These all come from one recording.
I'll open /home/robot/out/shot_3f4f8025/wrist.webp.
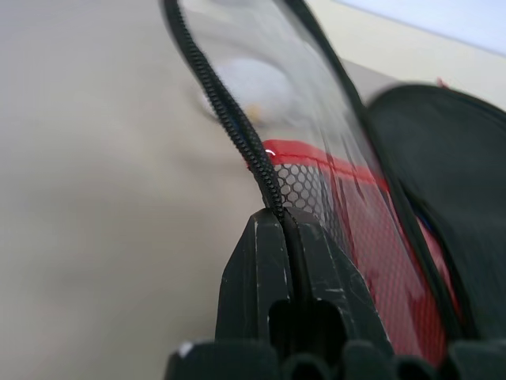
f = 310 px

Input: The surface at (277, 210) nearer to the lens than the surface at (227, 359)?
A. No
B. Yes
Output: A. No
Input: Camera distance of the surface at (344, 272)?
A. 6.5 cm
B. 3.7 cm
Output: A. 6.5 cm
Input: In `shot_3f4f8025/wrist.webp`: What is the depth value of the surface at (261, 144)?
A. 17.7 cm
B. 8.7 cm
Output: B. 8.7 cm
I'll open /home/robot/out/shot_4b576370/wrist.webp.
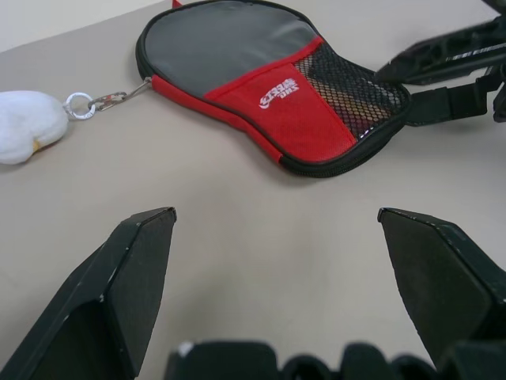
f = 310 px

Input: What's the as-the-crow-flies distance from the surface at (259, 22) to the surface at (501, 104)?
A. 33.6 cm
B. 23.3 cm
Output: B. 23.3 cm
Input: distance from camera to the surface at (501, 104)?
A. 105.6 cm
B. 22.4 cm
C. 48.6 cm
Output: B. 22.4 cm
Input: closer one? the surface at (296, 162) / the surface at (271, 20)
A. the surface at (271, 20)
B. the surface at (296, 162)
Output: B. the surface at (296, 162)
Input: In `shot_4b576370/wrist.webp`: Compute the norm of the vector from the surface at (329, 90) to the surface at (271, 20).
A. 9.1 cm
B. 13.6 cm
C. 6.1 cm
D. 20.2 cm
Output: B. 13.6 cm
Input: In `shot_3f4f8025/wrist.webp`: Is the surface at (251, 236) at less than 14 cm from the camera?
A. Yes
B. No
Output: A. Yes
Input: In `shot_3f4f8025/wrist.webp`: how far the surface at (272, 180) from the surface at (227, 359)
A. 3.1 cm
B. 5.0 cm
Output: B. 5.0 cm
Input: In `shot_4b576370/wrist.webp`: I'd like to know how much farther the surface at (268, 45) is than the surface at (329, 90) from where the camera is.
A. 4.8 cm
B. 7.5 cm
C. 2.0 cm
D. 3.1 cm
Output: A. 4.8 cm
